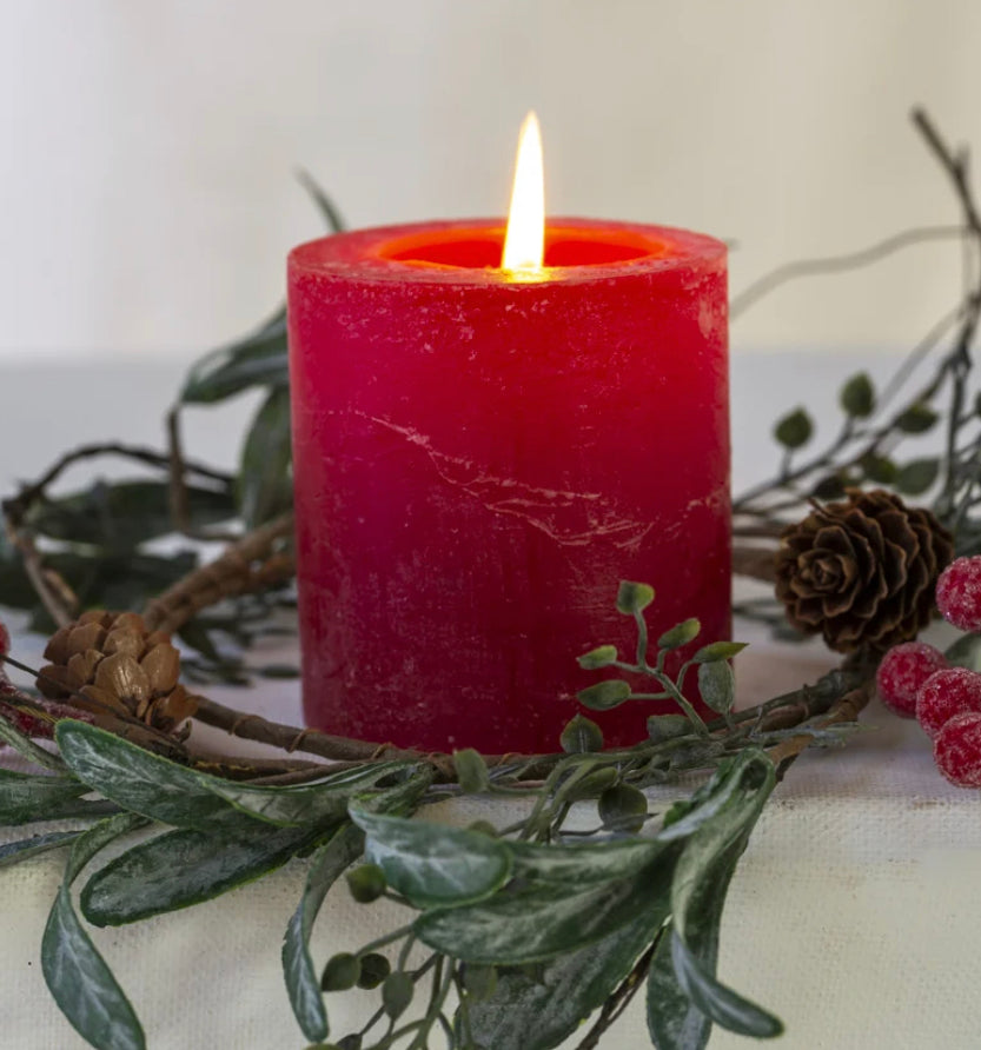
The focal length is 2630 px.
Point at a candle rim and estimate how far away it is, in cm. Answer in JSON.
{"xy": [448, 231], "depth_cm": 48.3}
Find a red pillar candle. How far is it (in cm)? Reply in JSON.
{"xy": [501, 473], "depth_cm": 42.5}
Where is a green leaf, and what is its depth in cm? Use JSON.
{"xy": [204, 789], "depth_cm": 39.2}
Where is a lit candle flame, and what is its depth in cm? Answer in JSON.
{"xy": [527, 205], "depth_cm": 45.9}
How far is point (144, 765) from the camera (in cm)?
39.1
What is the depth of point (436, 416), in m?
0.425
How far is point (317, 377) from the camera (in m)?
0.441
